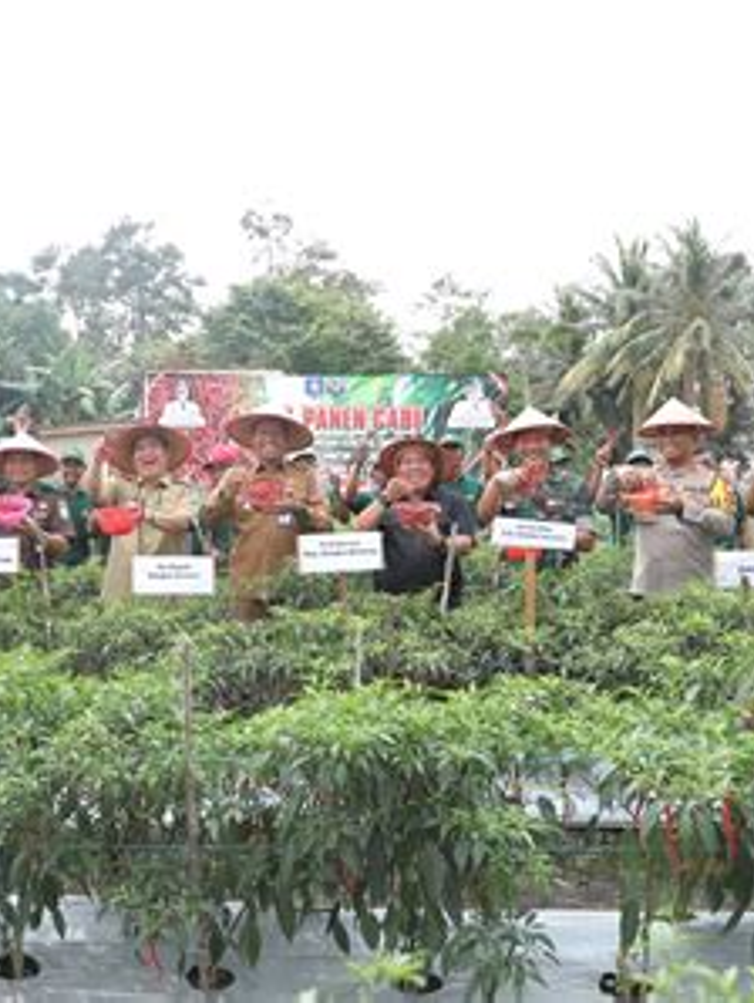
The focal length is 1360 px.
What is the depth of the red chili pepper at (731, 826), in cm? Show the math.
Edge pixels: (724, 796), (734, 857)
True span ≈ 14.9 cm
Span in the image = √((734 − 724)² + (857 − 796)²) = 62 px
Depth = focal length × true span ÷ span in the image = 1360 × 14.9 ÷ 62 = 326.8 cm
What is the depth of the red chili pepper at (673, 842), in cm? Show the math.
Edge pixels: (667, 805), (674, 871)
True span ≈ 16.0 cm
Span in the image = √((674 − 667)² + (871 − 805)²) = 66 px
Depth = focal length × true span ÷ span in the image = 1360 × 16.0 ÷ 66 = 329.7 cm
